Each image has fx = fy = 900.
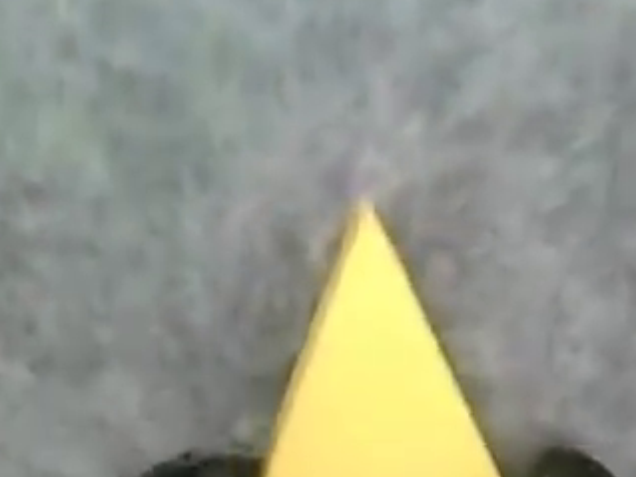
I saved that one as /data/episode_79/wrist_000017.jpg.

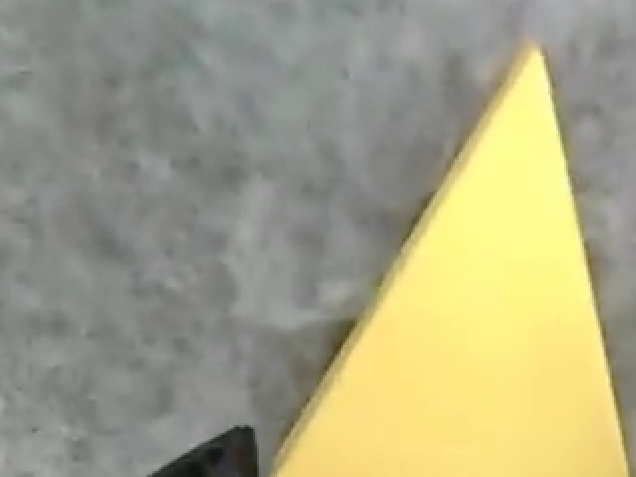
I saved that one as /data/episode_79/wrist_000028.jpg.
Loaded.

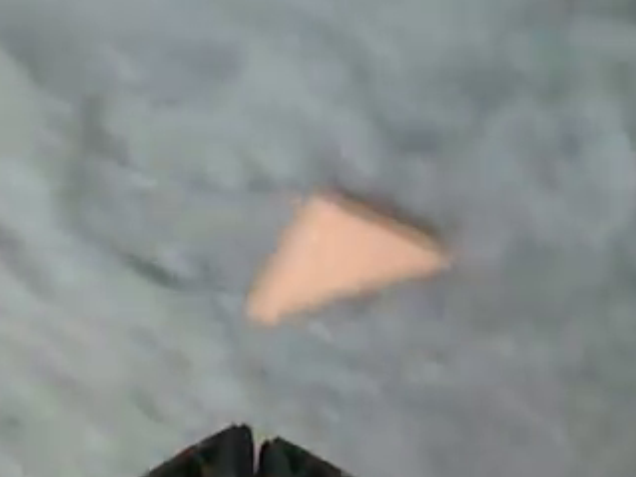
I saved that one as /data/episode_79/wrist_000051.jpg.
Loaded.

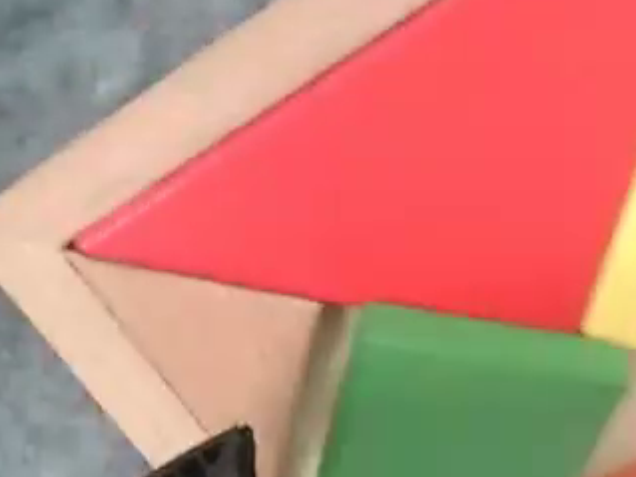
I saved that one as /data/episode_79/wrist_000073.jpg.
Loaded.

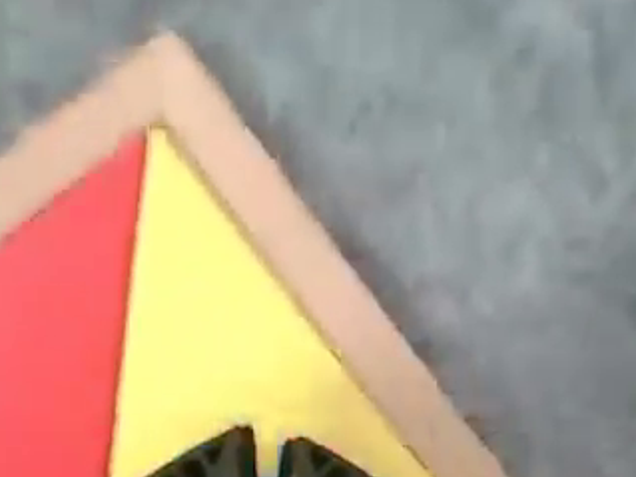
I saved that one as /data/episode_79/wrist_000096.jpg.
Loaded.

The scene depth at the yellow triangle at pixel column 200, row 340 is 0.14 m.
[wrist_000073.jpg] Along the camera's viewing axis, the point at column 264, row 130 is 0.12 m out.
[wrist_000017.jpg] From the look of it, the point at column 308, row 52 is 0.10 m from the camera.
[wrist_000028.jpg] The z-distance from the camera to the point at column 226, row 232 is 0.12 m.
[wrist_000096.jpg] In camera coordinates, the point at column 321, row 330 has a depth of 0.14 m.
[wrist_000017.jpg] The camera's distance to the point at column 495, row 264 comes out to 0.11 m.
